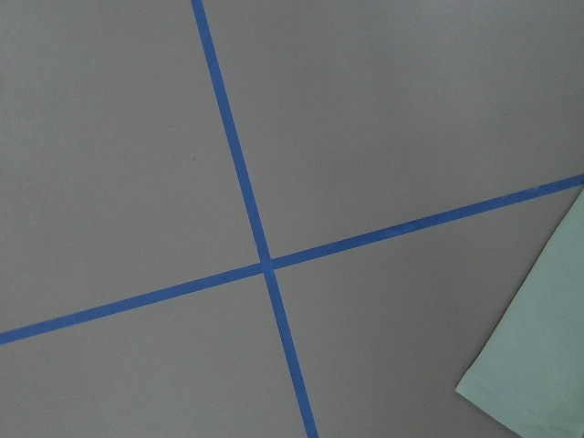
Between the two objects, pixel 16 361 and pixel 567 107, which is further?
pixel 567 107

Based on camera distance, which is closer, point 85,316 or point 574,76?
point 85,316

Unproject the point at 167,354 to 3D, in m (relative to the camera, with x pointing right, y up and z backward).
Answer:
(-0.114, -0.121, -0.386)

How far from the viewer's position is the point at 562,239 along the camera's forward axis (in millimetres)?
403

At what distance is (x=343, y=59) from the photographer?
40.0 centimetres

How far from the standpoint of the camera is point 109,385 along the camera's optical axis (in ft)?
1.26

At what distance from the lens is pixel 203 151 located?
0.39 m

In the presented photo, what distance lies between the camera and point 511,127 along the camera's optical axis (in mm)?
406

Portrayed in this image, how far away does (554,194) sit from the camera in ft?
1.33

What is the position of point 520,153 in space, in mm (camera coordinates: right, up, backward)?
(218, 65, -405)

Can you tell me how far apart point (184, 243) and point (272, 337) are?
118mm

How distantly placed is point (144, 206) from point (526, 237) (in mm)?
360

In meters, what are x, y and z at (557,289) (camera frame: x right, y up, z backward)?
(0.252, -0.065, -0.402)

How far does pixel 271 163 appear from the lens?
395 millimetres

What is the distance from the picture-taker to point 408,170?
40.0 centimetres

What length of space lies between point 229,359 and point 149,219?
148 millimetres

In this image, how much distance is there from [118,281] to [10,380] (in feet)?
0.43

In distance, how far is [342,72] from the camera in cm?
40.0

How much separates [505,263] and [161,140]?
1.119ft
